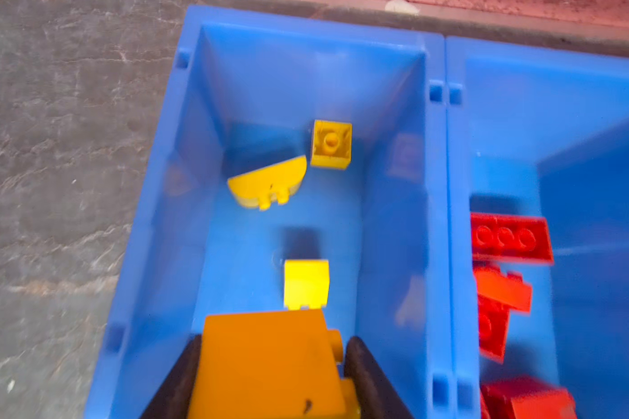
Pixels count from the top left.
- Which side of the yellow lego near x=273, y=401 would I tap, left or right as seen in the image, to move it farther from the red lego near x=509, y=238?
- right
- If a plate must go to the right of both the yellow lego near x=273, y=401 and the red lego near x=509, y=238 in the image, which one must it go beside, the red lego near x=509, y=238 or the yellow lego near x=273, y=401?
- the red lego
